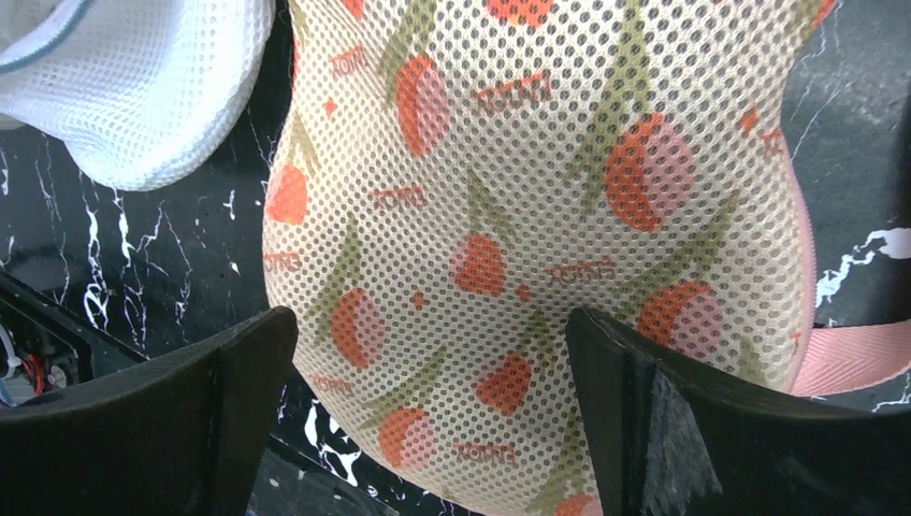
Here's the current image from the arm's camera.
Input: Relative to the gripper, how far over to the left or right is the pink strap?
Output: Right: 4.9 in
Input: What is the forward (approach-axis) distance from the jaw tips to the laundry bag at (533,171)?
Output: Around 0.5 in
Input: Are you pointing at the laundry bag at (533,171) closely enough that the miss is under 1 in? Write 1 for yes and 0 for no.
Output: 0
